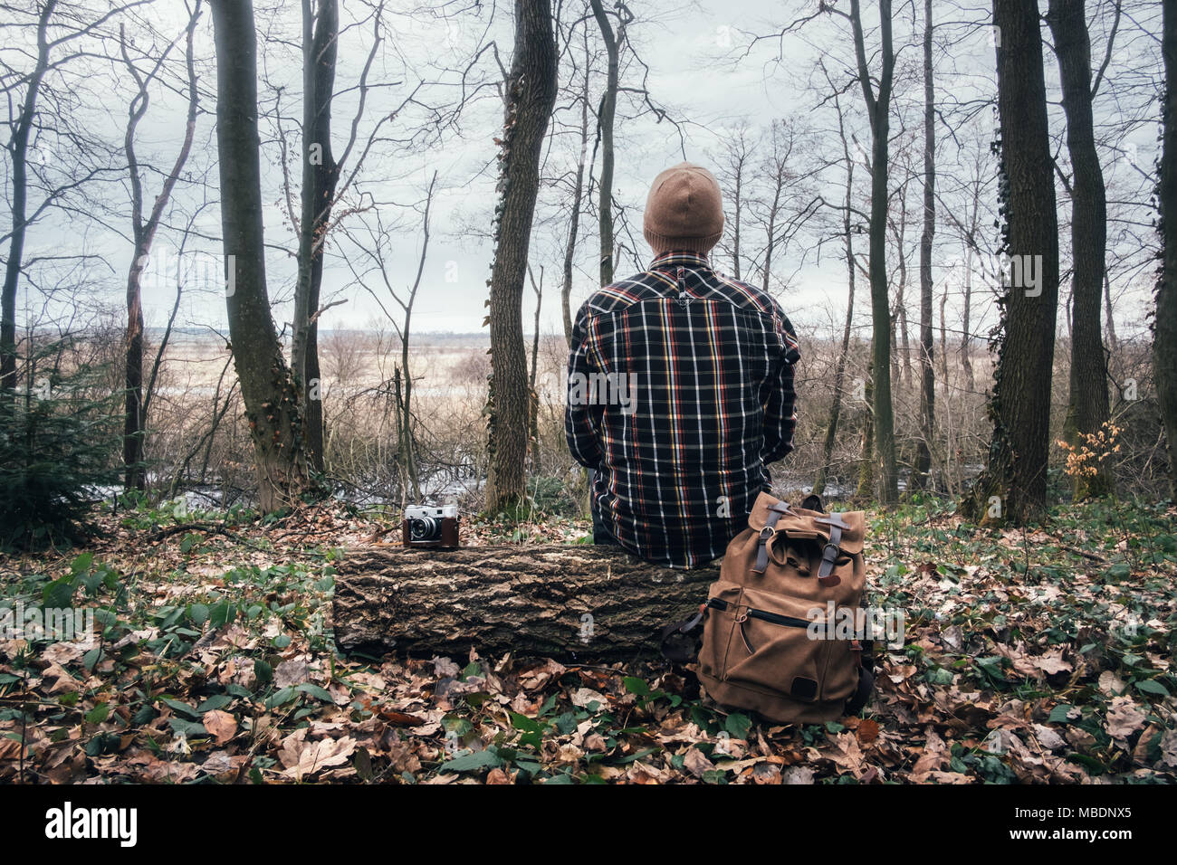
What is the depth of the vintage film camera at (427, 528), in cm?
358.2
